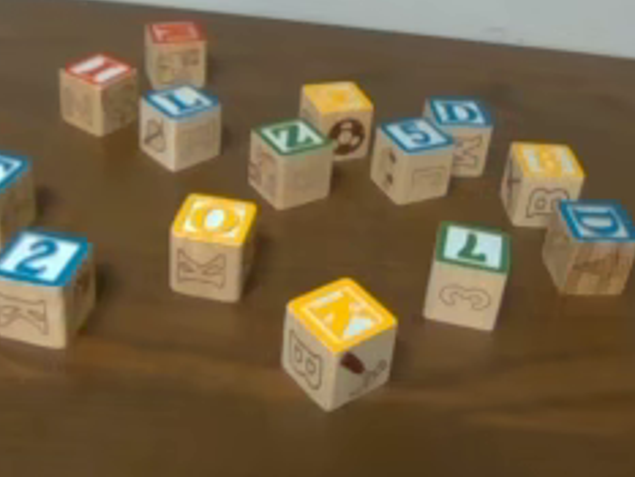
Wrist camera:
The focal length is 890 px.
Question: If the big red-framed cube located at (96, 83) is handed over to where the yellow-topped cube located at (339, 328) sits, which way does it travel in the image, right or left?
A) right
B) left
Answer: A)

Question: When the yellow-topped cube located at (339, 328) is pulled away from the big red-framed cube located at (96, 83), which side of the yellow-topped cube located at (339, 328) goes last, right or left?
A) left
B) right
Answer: A)

